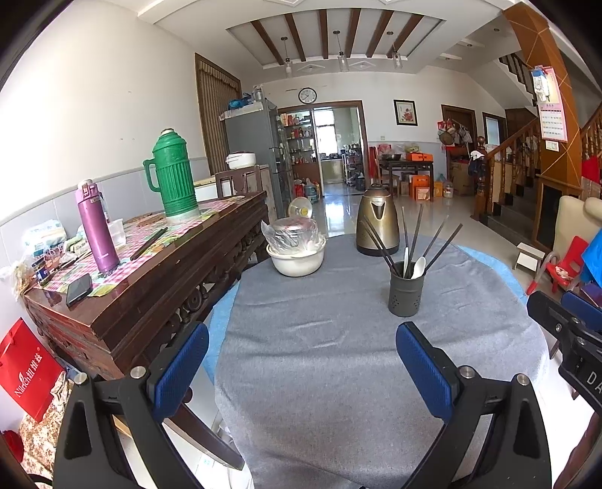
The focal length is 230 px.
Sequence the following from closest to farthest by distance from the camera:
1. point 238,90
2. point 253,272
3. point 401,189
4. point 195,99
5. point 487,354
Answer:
point 487,354, point 253,272, point 195,99, point 238,90, point 401,189

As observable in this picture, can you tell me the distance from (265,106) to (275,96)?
183.3 cm

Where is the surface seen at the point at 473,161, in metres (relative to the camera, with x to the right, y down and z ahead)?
(2.292, -1.270, 2.217)

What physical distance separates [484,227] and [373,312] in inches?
116.38

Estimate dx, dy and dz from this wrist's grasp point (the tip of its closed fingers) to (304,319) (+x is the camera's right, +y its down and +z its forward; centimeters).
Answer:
(1.0, 10.2, 37.0)

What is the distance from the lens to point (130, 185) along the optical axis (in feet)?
4.049

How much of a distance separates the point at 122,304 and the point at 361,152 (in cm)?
488.2

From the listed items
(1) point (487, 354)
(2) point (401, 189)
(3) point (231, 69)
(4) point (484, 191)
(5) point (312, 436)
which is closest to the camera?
(5) point (312, 436)

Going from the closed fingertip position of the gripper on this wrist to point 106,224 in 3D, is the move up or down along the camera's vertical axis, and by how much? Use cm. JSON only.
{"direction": "up", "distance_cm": 11.1}

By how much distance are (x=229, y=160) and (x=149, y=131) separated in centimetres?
103.9

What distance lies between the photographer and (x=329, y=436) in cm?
25.2

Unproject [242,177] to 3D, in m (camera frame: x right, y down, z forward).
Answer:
(-0.435, -0.609, 1.645)

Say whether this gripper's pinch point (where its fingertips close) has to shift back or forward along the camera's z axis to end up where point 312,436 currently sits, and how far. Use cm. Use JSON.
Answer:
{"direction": "forward", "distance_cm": 12.4}

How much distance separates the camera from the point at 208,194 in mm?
1722

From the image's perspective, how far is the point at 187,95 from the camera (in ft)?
5.856

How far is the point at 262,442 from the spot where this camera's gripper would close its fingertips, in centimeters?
26.7

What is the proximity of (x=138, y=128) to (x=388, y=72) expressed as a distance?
4.544 m

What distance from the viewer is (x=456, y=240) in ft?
6.898

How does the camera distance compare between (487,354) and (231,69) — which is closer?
(487,354)

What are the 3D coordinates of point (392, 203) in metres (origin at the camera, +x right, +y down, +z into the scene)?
(0.300, -0.174, 0.691)

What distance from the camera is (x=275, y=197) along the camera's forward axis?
288.3 centimetres

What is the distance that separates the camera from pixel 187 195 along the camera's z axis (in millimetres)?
686

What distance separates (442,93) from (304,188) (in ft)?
12.245

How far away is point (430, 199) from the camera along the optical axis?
3673mm

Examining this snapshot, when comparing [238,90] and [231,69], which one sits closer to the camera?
[231,69]

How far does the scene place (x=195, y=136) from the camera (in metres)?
2.042

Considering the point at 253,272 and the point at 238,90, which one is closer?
the point at 253,272
